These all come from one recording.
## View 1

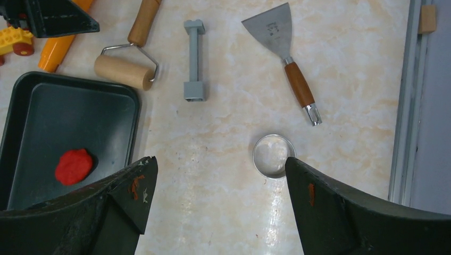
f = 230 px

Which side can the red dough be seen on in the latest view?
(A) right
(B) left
B

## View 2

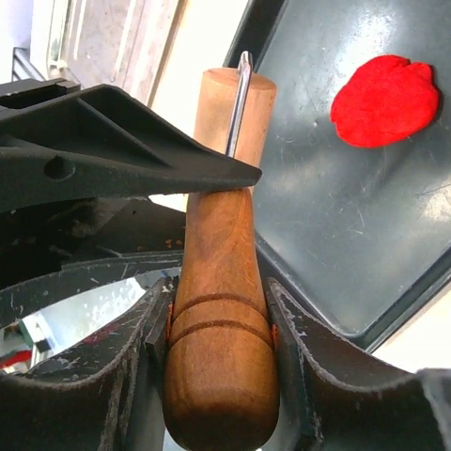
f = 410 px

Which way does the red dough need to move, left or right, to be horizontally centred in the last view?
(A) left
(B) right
A

